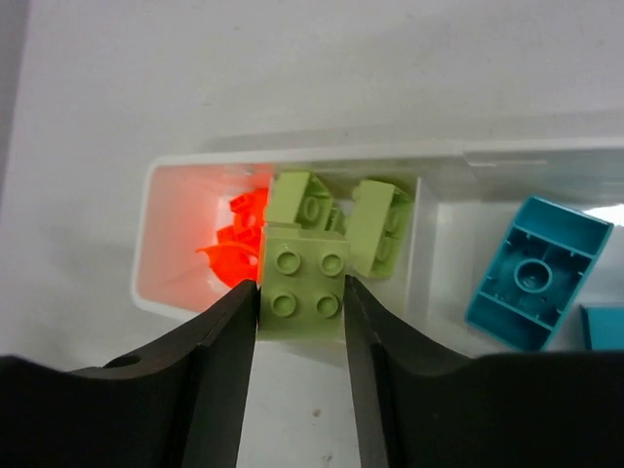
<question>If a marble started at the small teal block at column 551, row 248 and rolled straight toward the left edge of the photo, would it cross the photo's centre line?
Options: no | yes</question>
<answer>yes</answer>
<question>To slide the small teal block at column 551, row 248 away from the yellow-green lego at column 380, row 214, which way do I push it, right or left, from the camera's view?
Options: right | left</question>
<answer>right</answer>
